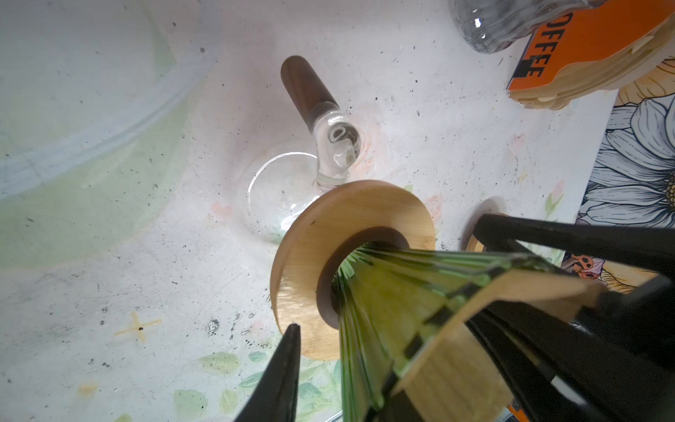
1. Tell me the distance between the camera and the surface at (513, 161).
36.5 centimeters
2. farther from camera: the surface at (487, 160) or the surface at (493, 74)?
the surface at (487, 160)
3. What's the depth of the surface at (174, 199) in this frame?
18.8 centimeters
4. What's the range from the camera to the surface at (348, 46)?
20.9 centimeters
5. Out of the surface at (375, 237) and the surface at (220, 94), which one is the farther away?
the surface at (220, 94)
